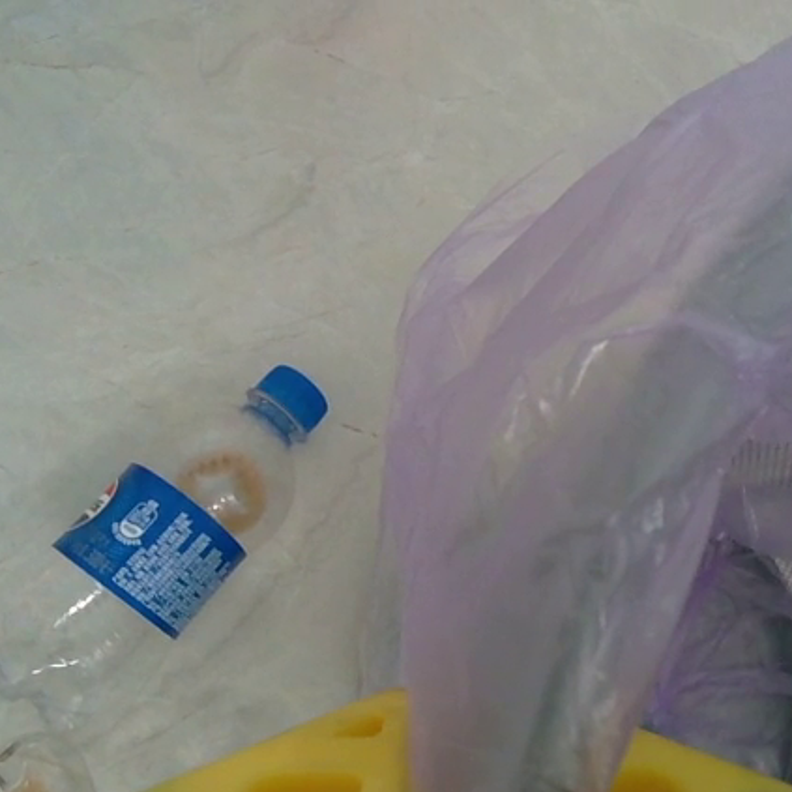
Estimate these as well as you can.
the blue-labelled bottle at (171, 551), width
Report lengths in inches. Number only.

2.1

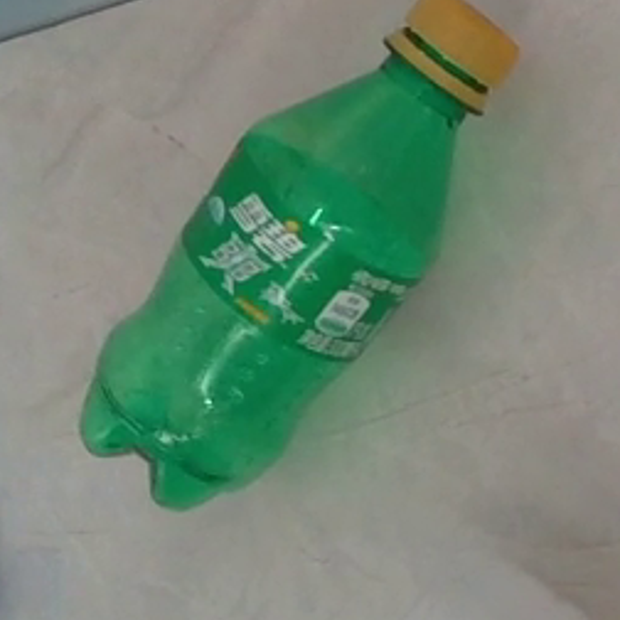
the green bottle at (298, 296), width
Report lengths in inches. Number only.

2.2

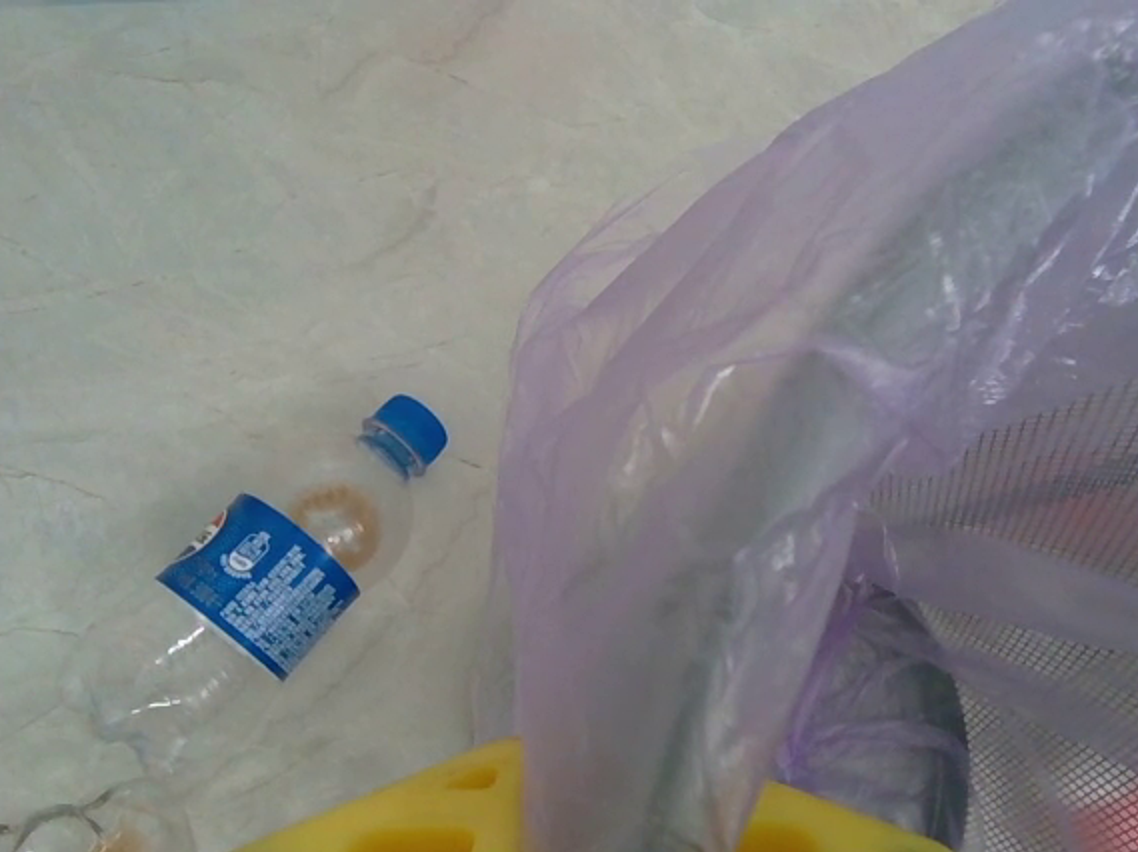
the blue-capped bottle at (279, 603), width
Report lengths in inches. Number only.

2.2

